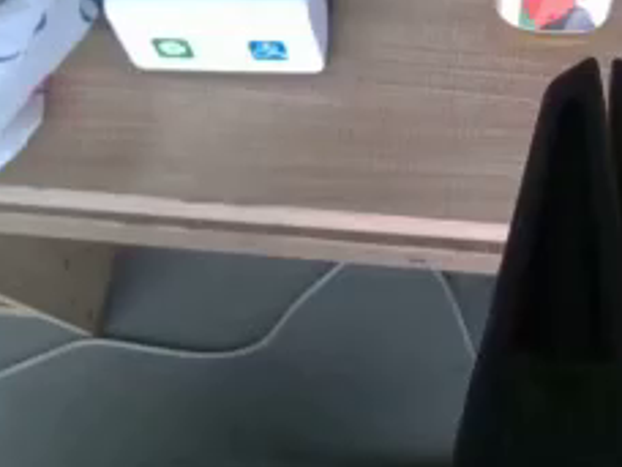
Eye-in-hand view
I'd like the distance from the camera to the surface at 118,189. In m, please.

0.47 m

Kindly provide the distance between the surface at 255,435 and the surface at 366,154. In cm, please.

71 cm

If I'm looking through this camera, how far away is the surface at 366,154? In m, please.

0.46 m

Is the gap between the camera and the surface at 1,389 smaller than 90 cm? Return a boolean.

false

